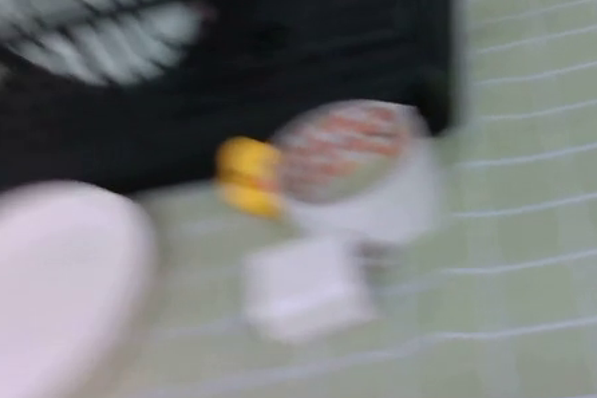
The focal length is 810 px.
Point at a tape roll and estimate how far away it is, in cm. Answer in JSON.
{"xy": [359, 173], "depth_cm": 48.9}
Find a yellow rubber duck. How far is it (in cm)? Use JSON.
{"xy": [246, 161], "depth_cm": 47.6}
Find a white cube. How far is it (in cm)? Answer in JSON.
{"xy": [305, 287], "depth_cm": 40.2}
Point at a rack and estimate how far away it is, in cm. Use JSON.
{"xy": [329, 12], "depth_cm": 62.5}
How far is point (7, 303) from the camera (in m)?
0.50
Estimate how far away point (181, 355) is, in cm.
43.3
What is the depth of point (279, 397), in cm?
39.6
